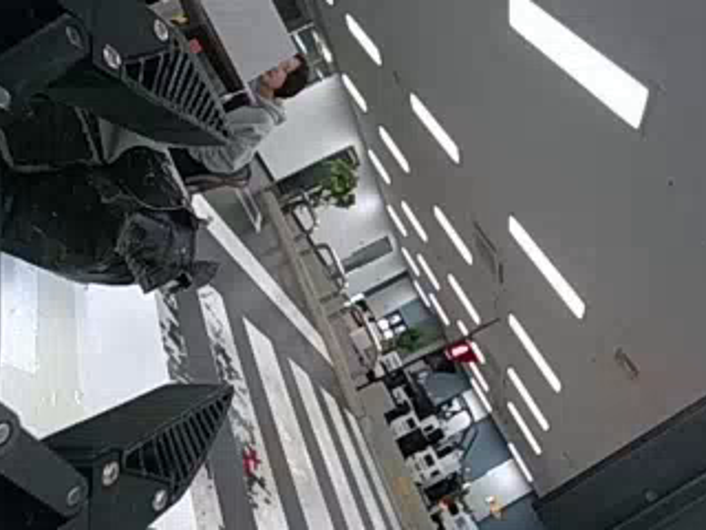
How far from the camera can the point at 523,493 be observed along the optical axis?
338.14 inches

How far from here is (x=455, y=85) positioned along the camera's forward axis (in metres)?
4.72

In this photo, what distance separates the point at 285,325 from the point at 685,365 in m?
3.83

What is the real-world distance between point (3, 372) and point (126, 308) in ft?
0.75

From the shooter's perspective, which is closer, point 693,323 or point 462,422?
point 693,323

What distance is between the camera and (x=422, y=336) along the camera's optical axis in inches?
317.05

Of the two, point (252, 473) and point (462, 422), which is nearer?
point (252, 473)

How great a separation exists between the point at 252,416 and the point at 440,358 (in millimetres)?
5354

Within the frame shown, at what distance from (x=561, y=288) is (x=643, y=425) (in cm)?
147.2

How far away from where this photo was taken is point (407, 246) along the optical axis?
27.145ft

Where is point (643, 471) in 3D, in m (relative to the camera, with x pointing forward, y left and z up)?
(1.357, -0.874, -0.624)

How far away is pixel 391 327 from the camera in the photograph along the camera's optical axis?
8112mm

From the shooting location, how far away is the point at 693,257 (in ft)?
8.37

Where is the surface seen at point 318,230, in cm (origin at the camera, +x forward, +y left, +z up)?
(833.1, 56.2, 58.7)

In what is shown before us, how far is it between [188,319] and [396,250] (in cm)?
567.4

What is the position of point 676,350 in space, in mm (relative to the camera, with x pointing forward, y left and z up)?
(3136, -2264, -598)

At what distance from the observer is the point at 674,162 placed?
2.38 meters

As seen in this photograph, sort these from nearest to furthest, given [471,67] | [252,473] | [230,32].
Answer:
[230,32] → [252,473] → [471,67]

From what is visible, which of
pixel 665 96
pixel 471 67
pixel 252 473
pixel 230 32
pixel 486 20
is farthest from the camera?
pixel 471 67

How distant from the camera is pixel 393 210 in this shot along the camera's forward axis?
26.218 feet

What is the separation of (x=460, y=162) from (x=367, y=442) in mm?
4025

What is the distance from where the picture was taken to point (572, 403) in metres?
5.85

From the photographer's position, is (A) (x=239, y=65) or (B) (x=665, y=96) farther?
(B) (x=665, y=96)
